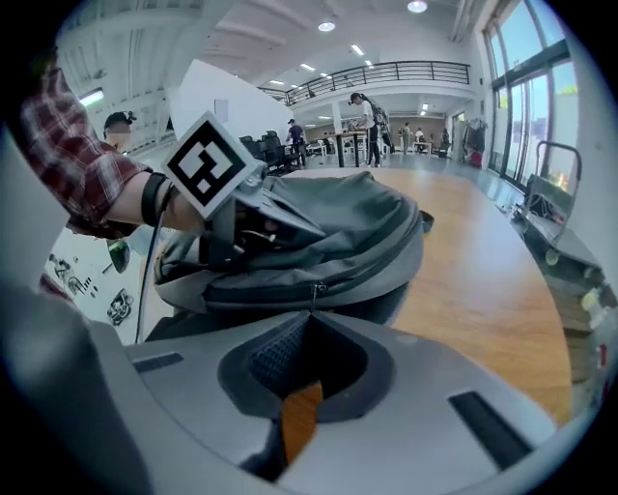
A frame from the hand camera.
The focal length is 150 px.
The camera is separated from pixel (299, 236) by 6.6 in.
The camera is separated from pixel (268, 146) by 121.7 in.
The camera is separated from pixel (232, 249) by 5.6 in.
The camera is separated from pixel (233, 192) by 4.4 in.
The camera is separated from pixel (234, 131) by 107.4 in.
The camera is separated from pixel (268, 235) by 6.2 in.
